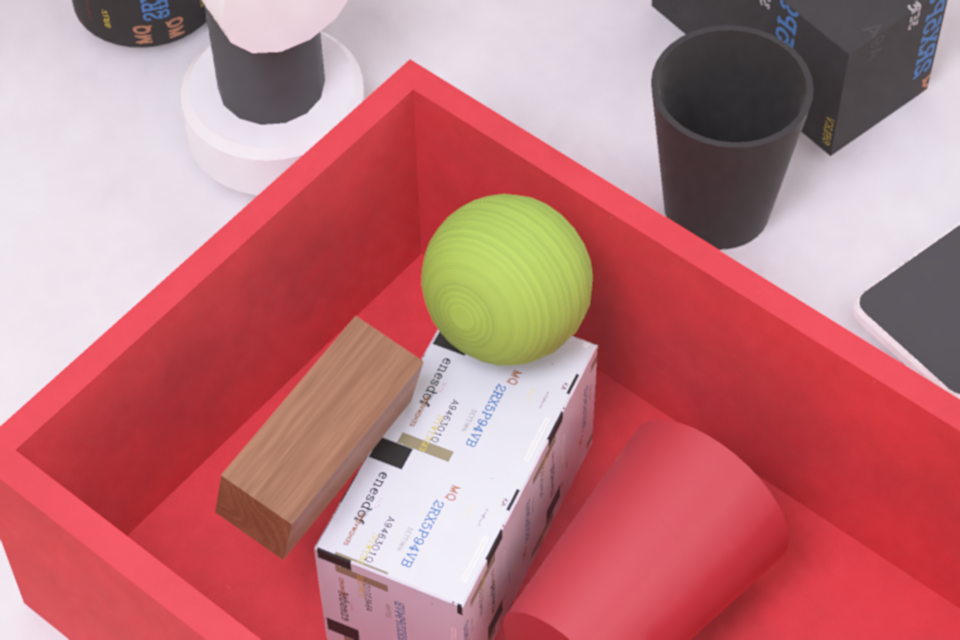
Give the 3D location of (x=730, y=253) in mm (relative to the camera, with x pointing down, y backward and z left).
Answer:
(-31, -1063, -118)

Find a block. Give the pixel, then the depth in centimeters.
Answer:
[318,437], 86.6 centimeters

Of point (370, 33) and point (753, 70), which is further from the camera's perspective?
point (370, 33)

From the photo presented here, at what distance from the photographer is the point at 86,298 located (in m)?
1.052

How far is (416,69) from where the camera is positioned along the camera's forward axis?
972mm

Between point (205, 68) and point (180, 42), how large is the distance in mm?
63

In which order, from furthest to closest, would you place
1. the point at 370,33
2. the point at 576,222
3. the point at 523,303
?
the point at 370,33, the point at 576,222, the point at 523,303

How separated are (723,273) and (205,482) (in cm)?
25.1

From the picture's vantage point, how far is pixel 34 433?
2.844ft

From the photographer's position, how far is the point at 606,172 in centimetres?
109.2

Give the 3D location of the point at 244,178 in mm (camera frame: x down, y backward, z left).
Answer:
(-67, -1073, 112)

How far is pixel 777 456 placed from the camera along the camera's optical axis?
96.6cm

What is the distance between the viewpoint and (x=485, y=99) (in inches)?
44.10

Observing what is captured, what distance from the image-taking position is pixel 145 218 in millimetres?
1079

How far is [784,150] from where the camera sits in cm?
100.4

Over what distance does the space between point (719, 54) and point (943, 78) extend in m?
0.150

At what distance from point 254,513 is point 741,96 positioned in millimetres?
336

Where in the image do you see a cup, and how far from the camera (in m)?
[727, 106], 1.060 m
